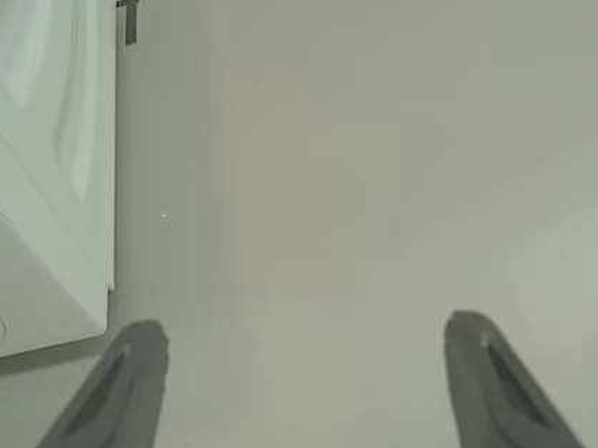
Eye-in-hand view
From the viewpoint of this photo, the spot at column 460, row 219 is 53 cm away.
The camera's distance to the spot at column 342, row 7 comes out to 70 cm.
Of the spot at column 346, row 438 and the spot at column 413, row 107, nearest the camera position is the spot at column 346, row 438.
